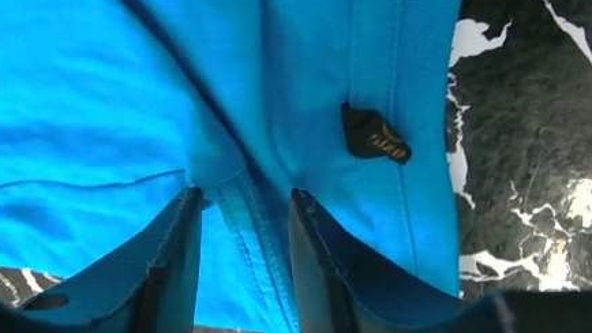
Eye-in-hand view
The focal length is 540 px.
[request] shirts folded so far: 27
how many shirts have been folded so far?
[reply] 27 shirts have been folded so far.
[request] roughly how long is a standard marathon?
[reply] about 42 kilometres
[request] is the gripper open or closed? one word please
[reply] open
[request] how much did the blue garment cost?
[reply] i can't tell its price from the photo.
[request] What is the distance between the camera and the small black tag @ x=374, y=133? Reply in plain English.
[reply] The estimated depth of the small black tag @ x=374, y=133 from the camera is 12.4cm.
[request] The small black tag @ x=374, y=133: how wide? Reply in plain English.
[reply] To fit around the small black tag @ x=374, y=133, the fingers should spread 1.6cm.
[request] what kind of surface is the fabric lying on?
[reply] a black and white marbled surface
